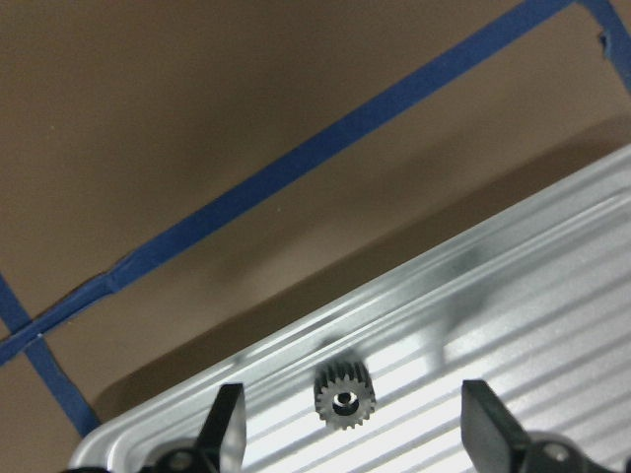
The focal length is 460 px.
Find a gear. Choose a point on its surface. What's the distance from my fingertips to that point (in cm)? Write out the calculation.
Where the fingertips would meet: at (351, 401), depth: about 16.0 cm
Gear: at (342, 389), depth: about 15.8 cm
Ahead = object depth - fingertip depth = 15.8 - 16.0 = -0.2 cm
Right of the fingertips: about -0.3 cm
Down from the fingertips: about -0.5 cm
Total distance = sqrt(ahead^2 + right^2 + down^2) = sqrt((-0.2)^2 + (-0.3)^2 + (-0.5)^2) = 0.6 cm
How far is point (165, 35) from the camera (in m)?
0.166
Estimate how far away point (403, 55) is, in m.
0.163
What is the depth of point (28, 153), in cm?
17.2
